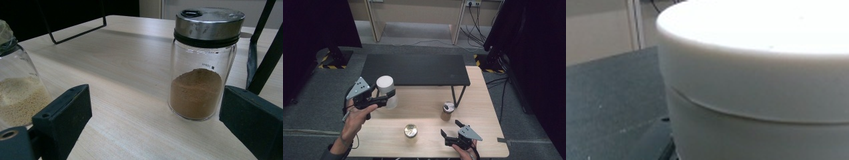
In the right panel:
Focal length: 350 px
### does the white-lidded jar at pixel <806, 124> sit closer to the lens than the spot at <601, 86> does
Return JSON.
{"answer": true}

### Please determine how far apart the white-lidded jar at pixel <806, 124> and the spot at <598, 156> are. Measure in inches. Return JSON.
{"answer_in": 6.8}

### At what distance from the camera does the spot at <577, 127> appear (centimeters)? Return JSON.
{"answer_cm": 23.0}

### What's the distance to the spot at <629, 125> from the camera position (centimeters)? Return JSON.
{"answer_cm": 22.9}

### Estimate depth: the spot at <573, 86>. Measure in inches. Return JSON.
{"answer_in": 11.2}

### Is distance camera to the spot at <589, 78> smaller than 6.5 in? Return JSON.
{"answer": false}

